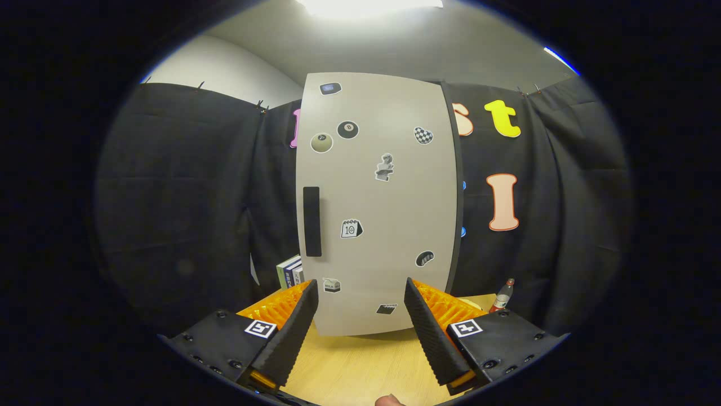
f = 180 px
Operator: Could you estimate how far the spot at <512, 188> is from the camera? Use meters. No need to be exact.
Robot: Approx. 0.60 m
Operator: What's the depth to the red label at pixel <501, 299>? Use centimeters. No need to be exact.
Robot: Approx. 44 cm
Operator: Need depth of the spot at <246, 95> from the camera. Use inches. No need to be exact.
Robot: Approx. 36 in
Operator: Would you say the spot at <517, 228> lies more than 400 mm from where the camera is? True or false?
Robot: True
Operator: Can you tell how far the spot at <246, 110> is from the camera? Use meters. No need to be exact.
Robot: Approx. 0.82 m
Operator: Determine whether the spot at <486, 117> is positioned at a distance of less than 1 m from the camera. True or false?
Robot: True
